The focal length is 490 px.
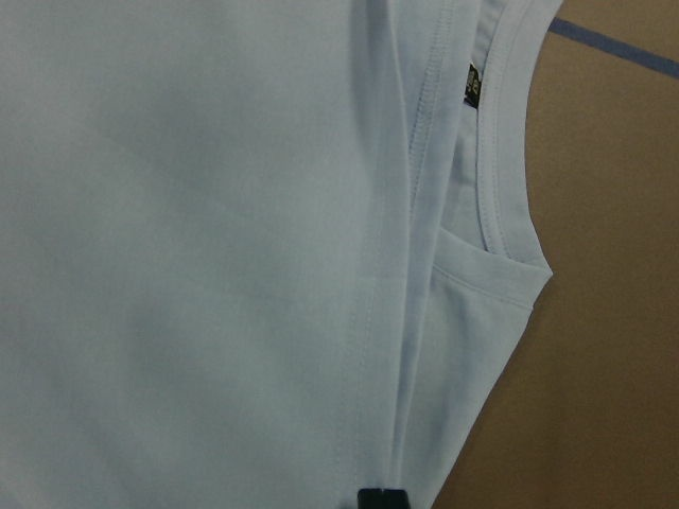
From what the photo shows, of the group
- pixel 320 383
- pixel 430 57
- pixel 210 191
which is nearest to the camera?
pixel 320 383

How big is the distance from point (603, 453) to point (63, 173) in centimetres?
25.2

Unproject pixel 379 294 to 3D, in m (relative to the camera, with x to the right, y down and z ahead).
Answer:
(0.016, 0.017, 0.201)

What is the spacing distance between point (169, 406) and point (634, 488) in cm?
19.0

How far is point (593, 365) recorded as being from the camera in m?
0.21

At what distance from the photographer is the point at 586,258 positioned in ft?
0.73

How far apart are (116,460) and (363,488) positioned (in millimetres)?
89

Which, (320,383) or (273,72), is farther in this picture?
(273,72)

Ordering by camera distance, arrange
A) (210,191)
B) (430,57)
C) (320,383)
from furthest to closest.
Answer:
(430,57), (210,191), (320,383)

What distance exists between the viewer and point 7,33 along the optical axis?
0.21 metres

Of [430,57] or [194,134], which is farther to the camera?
[430,57]

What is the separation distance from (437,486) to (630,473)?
0.08 meters

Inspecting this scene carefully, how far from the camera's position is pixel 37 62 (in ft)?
0.70

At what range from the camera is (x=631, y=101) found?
249mm

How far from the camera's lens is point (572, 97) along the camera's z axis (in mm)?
245

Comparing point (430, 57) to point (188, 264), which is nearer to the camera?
point (188, 264)

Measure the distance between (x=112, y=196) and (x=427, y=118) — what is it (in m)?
0.14

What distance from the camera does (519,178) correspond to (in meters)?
0.23

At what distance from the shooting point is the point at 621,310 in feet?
0.72

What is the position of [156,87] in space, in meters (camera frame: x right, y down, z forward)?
(-0.082, -0.074, 0.218)

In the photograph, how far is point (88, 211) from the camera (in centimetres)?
20.2

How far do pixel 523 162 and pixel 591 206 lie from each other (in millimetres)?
38

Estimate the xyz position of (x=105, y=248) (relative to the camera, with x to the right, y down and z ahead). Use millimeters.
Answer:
(-95, -2, 199)
